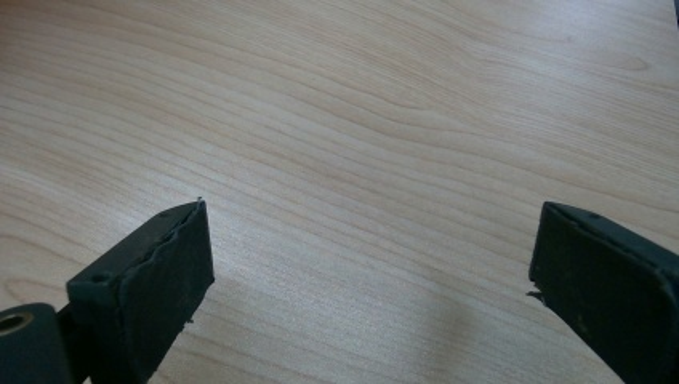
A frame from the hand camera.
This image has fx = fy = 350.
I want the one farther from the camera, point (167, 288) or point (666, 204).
Point (666, 204) lies farther out.

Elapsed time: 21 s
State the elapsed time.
The elapsed time is 21 seconds.

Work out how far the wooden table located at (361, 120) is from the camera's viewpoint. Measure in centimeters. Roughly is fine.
I'd say 16 centimeters.

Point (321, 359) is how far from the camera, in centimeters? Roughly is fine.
Roughly 11 centimeters.

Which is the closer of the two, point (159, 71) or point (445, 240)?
The nearer one is point (445, 240).

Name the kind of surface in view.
It is a light surface with a wood-grain pattern.

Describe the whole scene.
Two dark gripper fingers reach in from the lower left and lower right, with an open gap between them. Behind them is a pale surface with a wood-grain pattern, and no object is being held.

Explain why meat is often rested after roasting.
Resting lets the juices settle, so less of them runs out when the meat is cut.

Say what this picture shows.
The picture shows a gripper's two dark fingers held open over a bare, light wood-grain surface.

